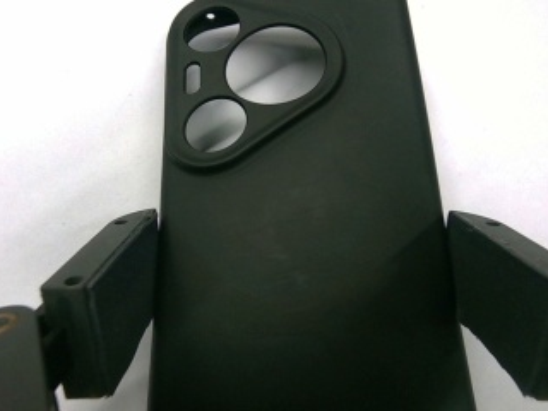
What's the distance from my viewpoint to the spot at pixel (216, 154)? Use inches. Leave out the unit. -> 3.5
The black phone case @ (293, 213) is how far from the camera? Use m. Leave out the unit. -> 0.086
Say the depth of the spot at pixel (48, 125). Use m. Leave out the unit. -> 0.122
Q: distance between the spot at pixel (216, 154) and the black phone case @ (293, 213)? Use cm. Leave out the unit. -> 2.3
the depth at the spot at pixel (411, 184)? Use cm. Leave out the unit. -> 8.8
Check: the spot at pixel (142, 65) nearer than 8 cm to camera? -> no
